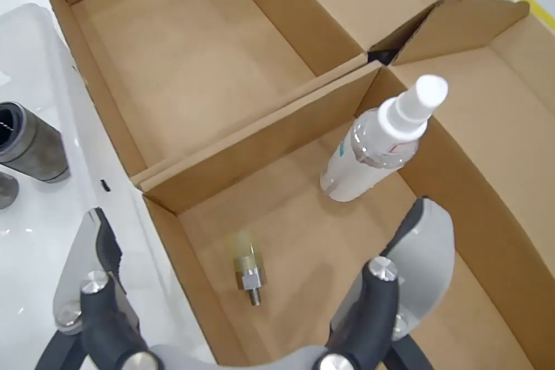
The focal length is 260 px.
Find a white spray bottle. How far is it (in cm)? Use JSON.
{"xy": [381, 142], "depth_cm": 14.2}
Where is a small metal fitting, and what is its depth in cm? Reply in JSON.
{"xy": [249, 272], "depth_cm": 21.0}
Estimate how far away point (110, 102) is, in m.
0.261
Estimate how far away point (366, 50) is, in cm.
20.7
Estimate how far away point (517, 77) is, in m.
0.267
